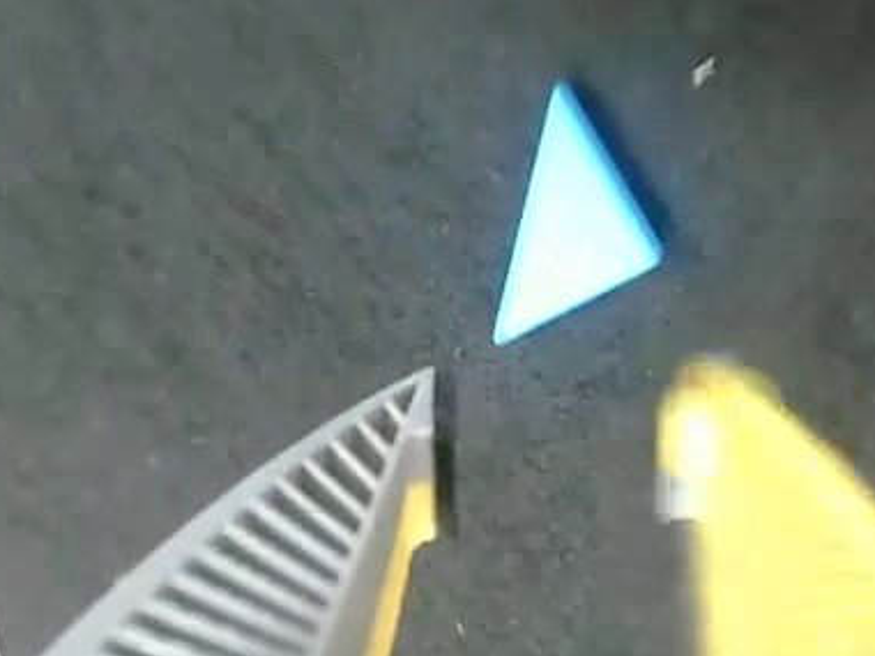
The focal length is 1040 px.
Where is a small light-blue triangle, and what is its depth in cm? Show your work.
Position in the image: (574, 224)
Edges: (523, 212), (660, 245)
Size in the image = √((660 - 523)² + (245 - 212)²) = 141 px
Actual size ≈ 2.5 cm
Distance = focal length · actual size / size in the image = 1040 · 2.5 / 141 = 18.4 cm
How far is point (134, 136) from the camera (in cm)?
20.7
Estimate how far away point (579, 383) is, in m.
0.196
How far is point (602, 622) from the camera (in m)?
0.209
